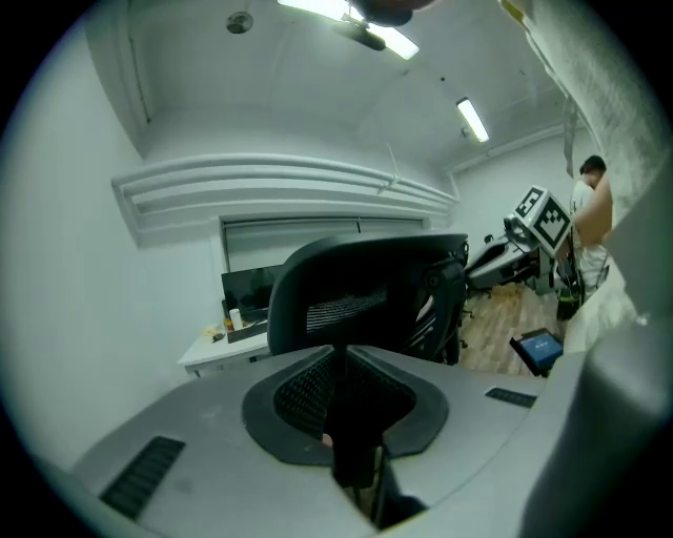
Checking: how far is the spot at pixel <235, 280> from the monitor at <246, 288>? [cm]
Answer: 11.8
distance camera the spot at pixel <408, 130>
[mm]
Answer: 2051
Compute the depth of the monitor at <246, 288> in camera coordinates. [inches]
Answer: 47.7
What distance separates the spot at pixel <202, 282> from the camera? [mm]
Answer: 1177
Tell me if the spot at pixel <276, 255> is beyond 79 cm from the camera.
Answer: yes
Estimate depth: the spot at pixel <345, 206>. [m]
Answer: 1.979
